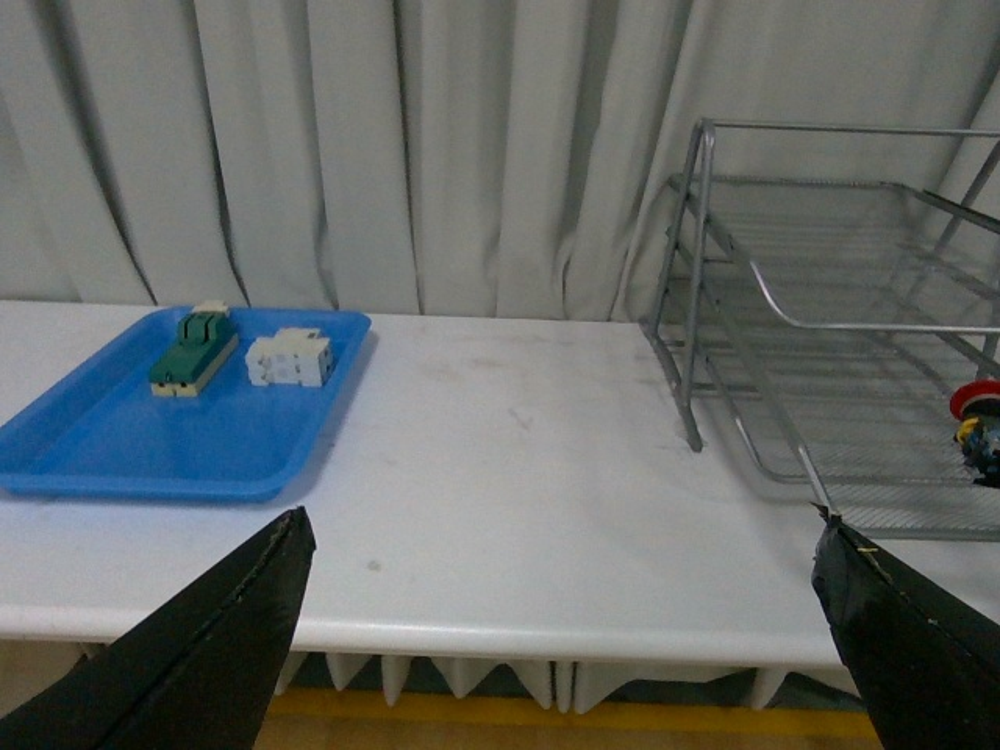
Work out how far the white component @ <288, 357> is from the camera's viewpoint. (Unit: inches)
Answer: approx. 24.7 inches
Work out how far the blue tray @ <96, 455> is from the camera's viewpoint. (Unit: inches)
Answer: approx. 21.2 inches
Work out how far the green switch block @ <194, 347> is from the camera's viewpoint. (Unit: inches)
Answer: approx. 25.4 inches
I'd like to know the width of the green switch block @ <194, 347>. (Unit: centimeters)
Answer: approx. 5.4 centimeters
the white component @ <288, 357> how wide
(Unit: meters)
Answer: approx. 0.086 meters
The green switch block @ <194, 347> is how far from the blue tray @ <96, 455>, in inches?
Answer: approx. 5.9 inches
